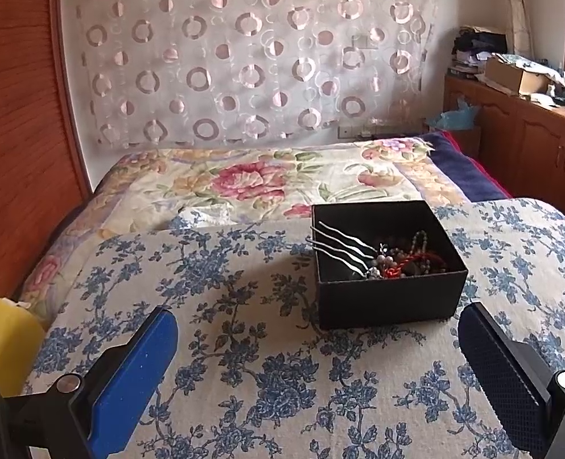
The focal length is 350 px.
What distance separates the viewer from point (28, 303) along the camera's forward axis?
624mm

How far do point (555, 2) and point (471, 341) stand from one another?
7.527ft

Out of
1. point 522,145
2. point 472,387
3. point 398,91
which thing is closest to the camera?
point 472,387

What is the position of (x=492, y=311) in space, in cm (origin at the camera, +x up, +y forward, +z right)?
(-8.3, 28.9, 20.1)

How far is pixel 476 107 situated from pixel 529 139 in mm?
476

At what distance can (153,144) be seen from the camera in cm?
211.9

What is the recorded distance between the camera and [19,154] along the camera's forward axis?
0.81 m

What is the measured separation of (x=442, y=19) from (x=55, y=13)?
7.164 ft

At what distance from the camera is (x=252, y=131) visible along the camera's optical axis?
2150 mm

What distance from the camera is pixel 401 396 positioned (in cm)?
23.3

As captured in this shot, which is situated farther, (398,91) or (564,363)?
(398,91)

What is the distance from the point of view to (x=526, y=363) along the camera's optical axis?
0.07 meters

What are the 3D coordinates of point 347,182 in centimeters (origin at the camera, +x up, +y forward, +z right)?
(16.4, 119.4, 22.7)

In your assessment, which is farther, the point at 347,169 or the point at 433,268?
the point at 347,169

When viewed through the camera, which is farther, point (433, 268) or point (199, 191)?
point (199, 191)

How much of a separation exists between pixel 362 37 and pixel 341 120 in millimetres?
556

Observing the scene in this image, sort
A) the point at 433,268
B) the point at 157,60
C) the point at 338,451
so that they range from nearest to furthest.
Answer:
the point at 338,451, the point at 433,268, the point at 157,60

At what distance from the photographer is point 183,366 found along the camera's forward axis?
0.898ft

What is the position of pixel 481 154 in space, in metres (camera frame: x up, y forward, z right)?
(0.431, 1.782, 1.162)

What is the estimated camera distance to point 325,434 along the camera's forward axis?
21.5 centimetres

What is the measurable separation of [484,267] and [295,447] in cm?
28.0

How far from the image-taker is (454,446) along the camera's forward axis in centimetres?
18.8

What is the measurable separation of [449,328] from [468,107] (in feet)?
6.28
